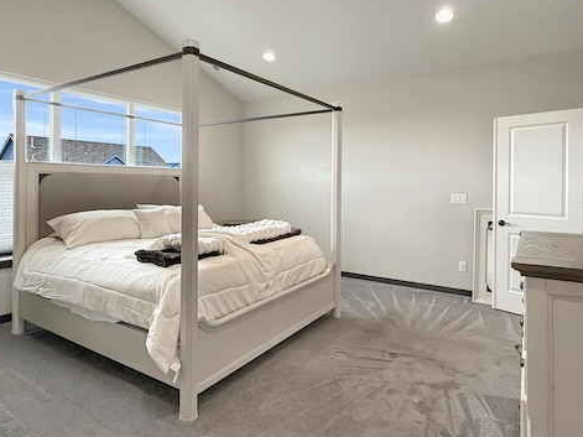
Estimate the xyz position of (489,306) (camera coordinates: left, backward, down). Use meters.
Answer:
(-2.00, -4.13, 0.88)

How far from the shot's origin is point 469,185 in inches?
172

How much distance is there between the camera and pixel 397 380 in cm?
260

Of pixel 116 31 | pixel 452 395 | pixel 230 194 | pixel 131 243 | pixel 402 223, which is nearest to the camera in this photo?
pixel 452 395

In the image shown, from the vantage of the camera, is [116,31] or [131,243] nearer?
[131,243]

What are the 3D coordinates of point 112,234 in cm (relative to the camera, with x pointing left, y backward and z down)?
(158, -345, 14)

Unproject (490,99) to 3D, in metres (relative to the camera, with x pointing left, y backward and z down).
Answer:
(-2.12, -4.19, -1.27)

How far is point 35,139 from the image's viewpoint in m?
3.64

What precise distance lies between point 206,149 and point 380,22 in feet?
9.14

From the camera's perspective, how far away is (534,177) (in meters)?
3.70

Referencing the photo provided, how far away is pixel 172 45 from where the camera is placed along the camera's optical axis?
461 cm

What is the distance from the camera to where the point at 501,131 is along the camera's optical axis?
3844 millimetres

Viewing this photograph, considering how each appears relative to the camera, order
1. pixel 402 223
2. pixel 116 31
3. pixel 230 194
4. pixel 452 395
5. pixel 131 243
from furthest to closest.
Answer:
pixel 230 194 → pixel 402 223 → pixel 116 31 → pixel 131 243 → pixel 452 395

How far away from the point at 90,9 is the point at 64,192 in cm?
187

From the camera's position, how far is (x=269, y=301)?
2807 mm

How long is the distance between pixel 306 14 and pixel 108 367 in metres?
3.48

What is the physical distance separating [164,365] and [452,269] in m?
3.47

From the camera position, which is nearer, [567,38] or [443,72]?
[567,38]

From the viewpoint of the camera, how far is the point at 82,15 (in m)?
3.72

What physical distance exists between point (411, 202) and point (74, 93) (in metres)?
3.86

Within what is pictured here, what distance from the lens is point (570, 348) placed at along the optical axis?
3.73 ft

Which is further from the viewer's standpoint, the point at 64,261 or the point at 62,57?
the point at 62,57

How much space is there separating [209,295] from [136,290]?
0.43 m
